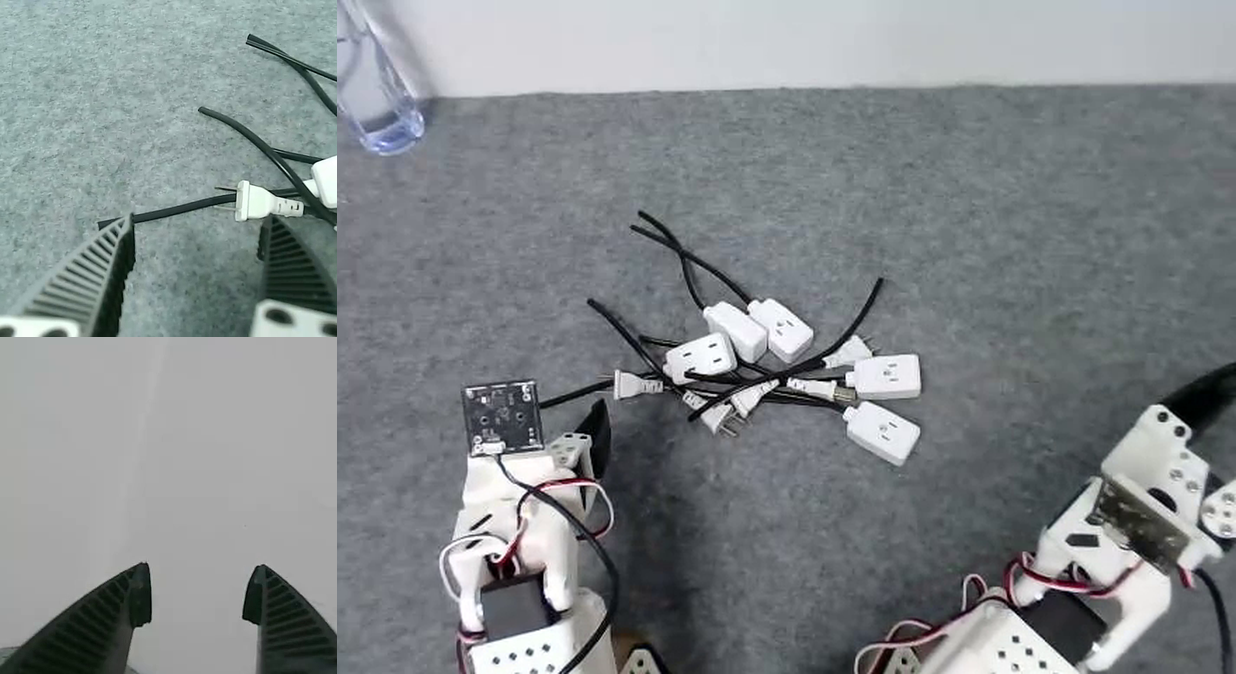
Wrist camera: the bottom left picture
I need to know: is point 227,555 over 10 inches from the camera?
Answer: Yep.
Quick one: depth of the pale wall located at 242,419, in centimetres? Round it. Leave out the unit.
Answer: 48
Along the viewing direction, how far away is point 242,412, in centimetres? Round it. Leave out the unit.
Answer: 48
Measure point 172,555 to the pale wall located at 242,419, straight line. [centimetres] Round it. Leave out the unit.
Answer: 20
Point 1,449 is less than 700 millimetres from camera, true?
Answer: Yep.
